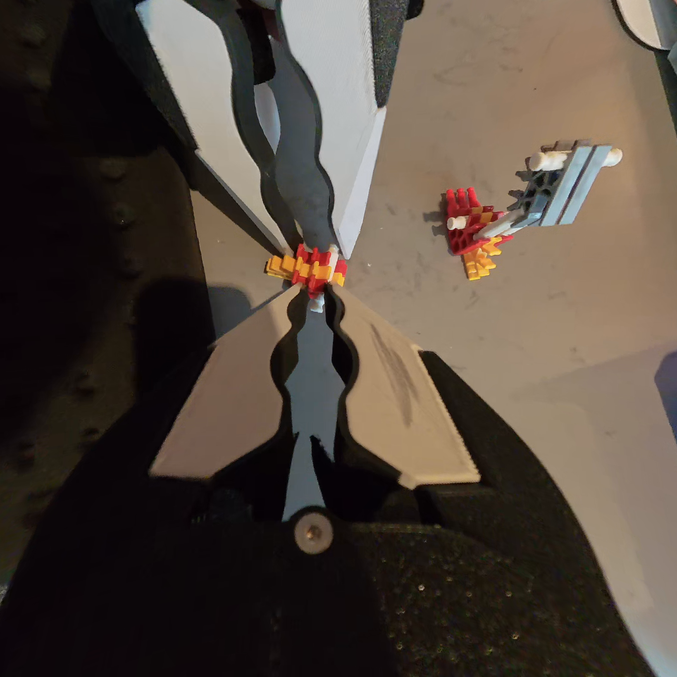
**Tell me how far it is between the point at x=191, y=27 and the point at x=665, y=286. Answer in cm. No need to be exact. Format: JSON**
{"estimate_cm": 28}

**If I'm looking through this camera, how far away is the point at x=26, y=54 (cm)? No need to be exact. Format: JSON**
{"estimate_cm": 13}

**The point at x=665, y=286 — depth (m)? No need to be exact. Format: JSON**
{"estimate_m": 0.21}

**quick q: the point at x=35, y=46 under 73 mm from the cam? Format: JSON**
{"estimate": false}

